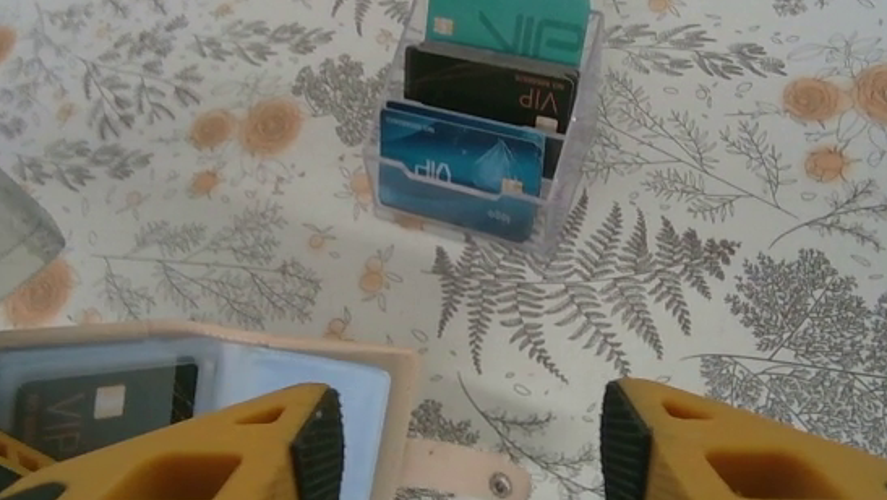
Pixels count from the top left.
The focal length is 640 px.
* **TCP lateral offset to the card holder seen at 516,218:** right: 2.3 centimetres
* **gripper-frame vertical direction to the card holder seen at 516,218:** down
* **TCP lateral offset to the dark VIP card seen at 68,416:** left: 13.4 centimetres
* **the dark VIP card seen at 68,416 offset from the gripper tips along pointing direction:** 8.5 centimetres
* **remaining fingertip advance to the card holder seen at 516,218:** 21.4 centimetres
